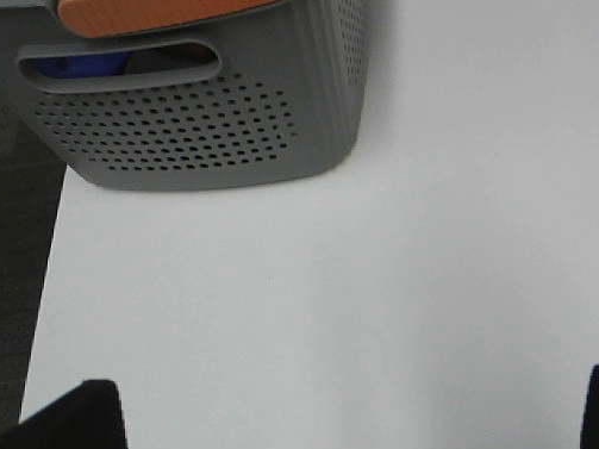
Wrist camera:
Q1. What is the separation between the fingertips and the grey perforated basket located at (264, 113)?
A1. Distance from the claw tips to the grey perforated basket is estimated at 11.9 inches.

